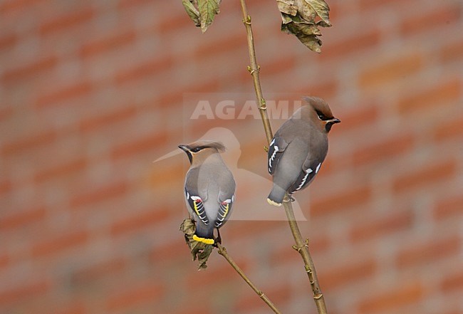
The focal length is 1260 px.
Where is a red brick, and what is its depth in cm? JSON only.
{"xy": [425, 176], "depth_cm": 399.7}
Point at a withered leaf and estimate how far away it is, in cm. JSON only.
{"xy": [194, 245], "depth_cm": 180.1}
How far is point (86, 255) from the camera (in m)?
4.302
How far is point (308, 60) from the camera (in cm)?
384.9
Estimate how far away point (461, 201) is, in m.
3.956
